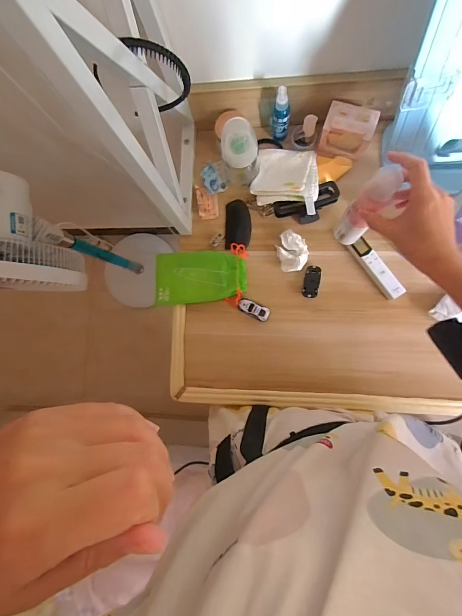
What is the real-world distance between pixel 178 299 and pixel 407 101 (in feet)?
1.586

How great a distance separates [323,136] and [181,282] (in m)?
0.393

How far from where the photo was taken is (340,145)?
620mm

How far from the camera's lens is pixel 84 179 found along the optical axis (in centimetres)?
102.1

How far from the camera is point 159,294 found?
647mm

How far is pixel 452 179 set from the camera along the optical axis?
521 millimetres

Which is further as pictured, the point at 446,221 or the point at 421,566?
the point at 446,221

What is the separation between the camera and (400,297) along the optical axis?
611 millimetres

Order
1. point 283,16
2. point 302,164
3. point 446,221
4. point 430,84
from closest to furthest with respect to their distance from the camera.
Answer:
point 446,221 < point 430,84 < point 283,16 < point 302,164

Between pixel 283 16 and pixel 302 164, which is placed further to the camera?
pixel 302 164

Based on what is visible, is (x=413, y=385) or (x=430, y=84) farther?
(x=413, y=385)

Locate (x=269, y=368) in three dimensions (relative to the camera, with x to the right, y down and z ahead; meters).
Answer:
(0.079, 0.124, 0.652)

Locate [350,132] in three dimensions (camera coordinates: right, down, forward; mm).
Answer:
(218, -320, 584)

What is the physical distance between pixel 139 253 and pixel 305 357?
905mm

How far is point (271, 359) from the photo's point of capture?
2.144 feet

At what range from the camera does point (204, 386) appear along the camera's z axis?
648 millimetres

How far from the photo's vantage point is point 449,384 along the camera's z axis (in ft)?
1.748

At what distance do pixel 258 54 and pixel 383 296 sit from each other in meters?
0.484

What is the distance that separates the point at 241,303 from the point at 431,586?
487mm

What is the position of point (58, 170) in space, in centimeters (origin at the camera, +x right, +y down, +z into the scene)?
(-51.6, -41.0, 95.8)

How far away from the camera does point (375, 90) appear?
0.593m

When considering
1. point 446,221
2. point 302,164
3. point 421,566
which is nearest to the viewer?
point 421,566

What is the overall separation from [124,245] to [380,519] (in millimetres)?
1250
